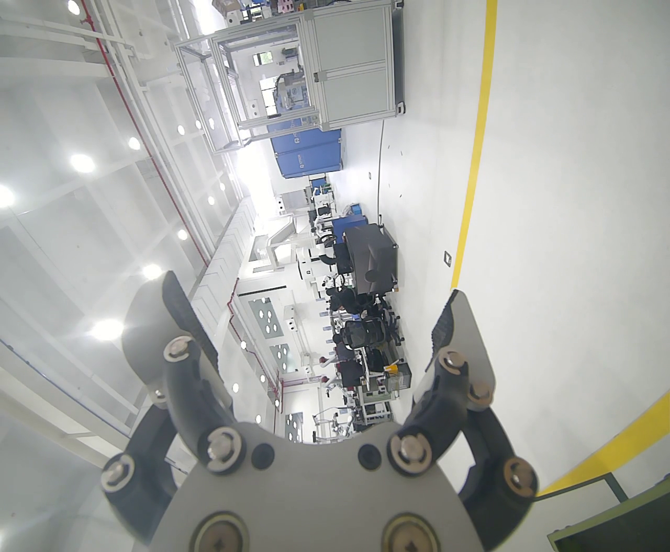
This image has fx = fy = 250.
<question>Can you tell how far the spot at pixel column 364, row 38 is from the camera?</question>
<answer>174 cm.</answer>
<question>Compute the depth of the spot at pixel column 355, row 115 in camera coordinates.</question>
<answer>206 cm.</answer>
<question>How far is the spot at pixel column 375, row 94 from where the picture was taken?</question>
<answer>197 cm.</answer>
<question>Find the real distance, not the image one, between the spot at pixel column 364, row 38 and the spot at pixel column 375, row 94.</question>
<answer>38 cm.</answer>
